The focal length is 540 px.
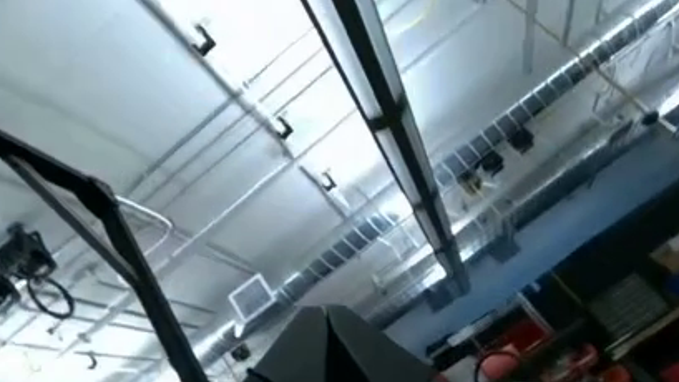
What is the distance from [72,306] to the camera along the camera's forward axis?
3138 mm

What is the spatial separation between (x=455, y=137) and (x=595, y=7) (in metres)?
1.29

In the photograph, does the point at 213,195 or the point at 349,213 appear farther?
the point at 349,213

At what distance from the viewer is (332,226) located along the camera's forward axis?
14.736ft

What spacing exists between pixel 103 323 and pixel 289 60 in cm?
219.2

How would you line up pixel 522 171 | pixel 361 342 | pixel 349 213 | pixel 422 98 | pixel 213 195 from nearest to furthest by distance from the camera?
1. pixel 361 342
2. pixel 213 195
3. pixel 422 98
4. pixel 349 213
5. pixel 522 171

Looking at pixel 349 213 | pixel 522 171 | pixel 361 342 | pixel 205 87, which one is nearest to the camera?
pixel 361 342

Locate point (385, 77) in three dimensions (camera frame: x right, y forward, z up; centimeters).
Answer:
(16.4, 209.8, 42.2)

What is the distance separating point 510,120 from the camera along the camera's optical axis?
4.52 m

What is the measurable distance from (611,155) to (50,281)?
4.83 metres

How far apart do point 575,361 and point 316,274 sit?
2607 millimetres

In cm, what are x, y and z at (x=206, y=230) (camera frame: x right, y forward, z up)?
(-91.6, 359.4, -26.7)

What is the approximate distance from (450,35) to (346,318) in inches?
143.70

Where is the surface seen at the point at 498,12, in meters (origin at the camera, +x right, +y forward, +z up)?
(0.984, 3.646, 1.118)

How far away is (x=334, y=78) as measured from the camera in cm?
323.3

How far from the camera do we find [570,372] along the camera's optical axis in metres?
2.14

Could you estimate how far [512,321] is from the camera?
15.411 feet

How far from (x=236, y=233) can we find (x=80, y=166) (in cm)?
138.5

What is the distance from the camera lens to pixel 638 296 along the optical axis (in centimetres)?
423.5

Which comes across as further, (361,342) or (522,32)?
(522,32)

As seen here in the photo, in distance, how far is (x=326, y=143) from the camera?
360.0 centimetres

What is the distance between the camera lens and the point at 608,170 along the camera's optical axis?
17.202 feet

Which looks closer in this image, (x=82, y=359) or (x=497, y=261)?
(x=82, y=359)
